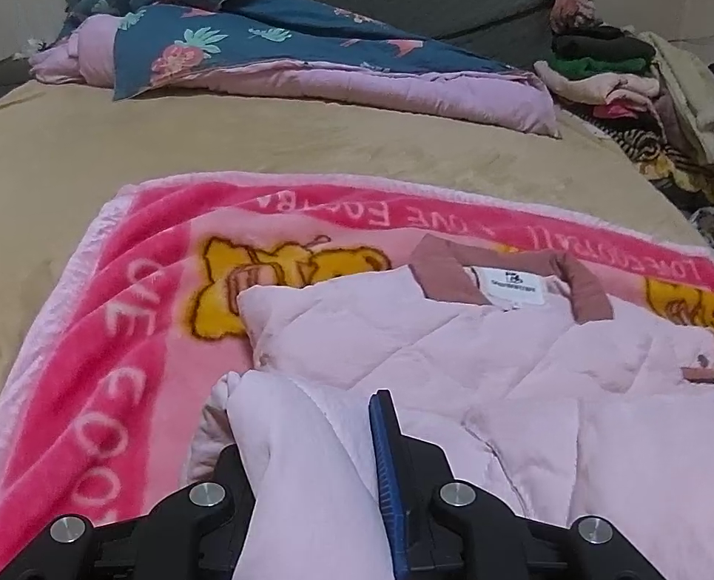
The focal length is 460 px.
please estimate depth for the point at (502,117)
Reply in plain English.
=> The point at (502,117) is at a depth of 114.5 centimeters.
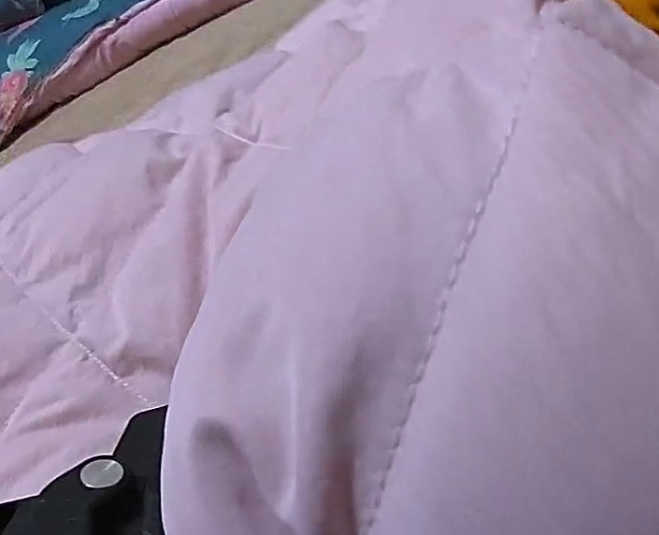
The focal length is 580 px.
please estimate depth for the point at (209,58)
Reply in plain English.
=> The point at (209,58) is at a depth of 78.4 centimeters.
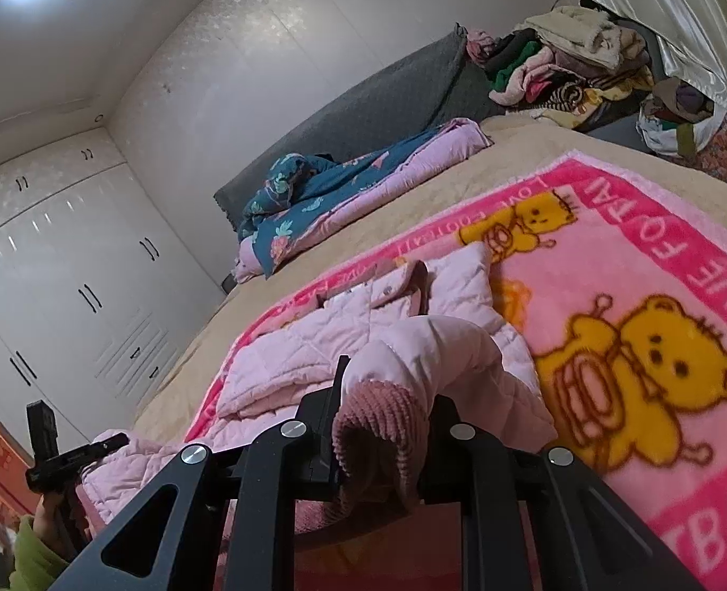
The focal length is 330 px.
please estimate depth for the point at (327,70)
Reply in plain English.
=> The point at (327,70) is at a depth of 190.8 centimeters.
